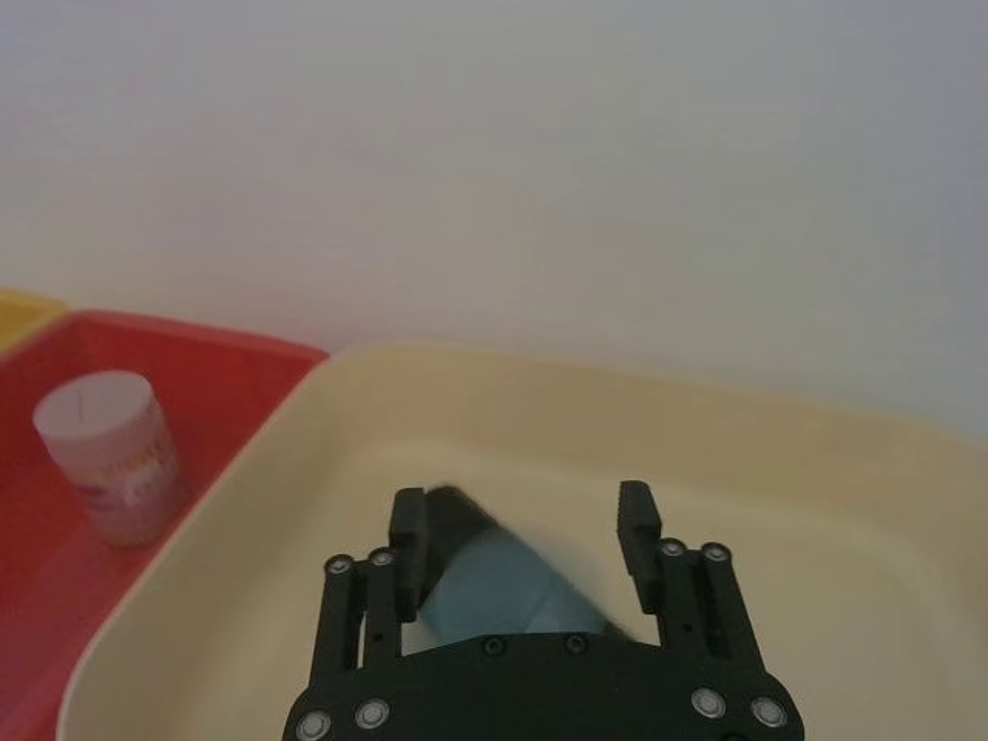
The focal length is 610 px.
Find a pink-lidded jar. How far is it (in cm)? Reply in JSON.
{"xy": [101, 425], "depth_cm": 27.7}
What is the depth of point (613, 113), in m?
0.301
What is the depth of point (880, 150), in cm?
28.6
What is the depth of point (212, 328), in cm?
37.8
